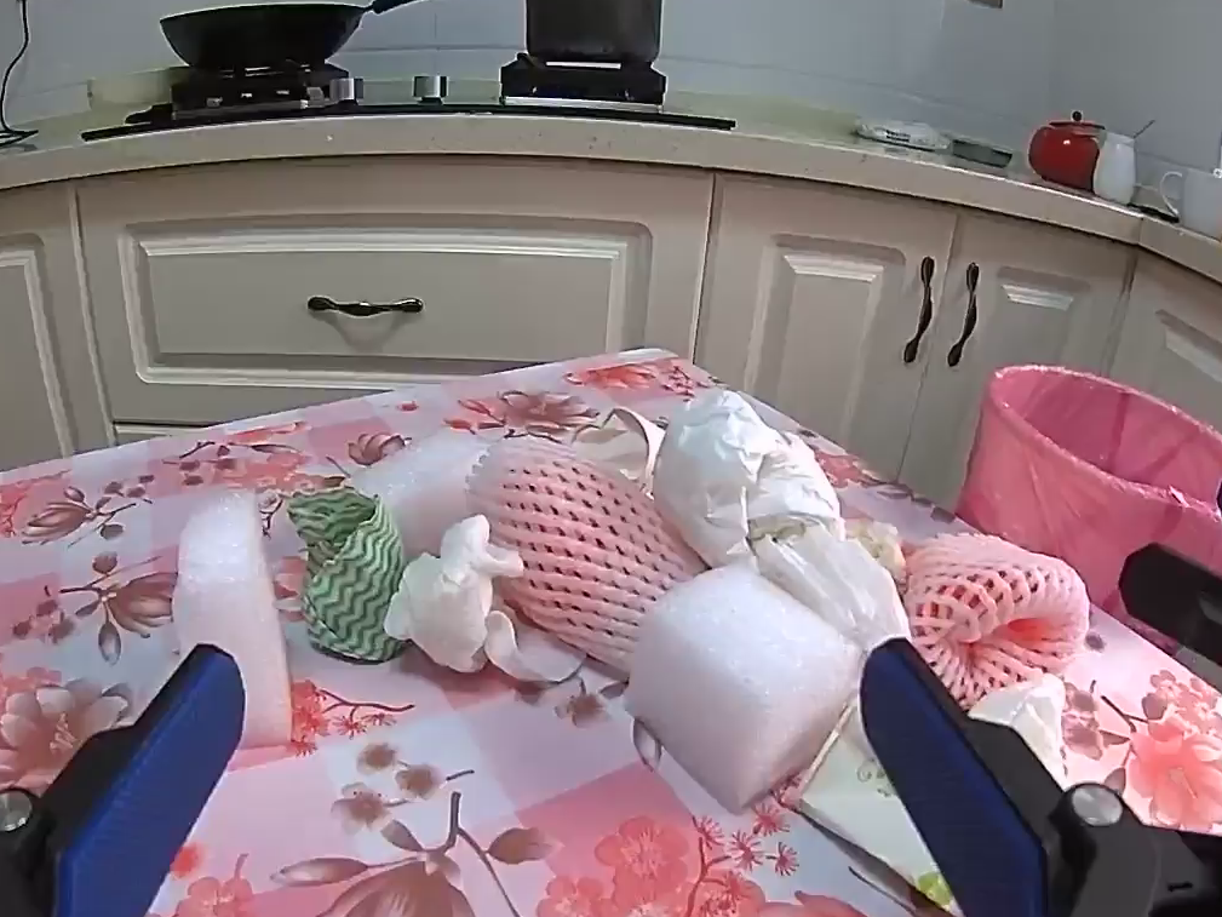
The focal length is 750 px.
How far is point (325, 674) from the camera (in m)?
0.301
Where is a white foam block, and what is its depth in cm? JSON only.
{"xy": [741, 681], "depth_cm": 23.2}
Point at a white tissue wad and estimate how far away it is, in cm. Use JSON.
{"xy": [728, 479], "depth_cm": 28.7}
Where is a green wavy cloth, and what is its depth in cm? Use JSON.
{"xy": [351, 539], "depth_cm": 28.5}
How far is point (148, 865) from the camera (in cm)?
7.4
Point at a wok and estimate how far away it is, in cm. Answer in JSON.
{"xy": [224, 35], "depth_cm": 82.6}
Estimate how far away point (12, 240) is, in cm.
74.6
